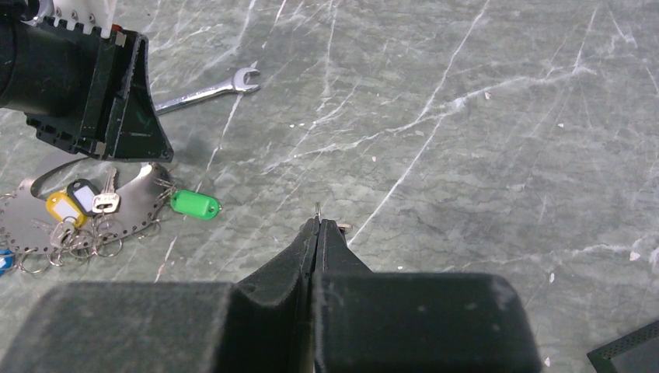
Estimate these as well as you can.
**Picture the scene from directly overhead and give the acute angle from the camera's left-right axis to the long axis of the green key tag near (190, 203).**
About 16°

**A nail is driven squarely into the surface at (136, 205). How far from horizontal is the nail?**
About 88°

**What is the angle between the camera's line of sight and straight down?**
About 20°

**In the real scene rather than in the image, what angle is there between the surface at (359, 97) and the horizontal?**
About 0°

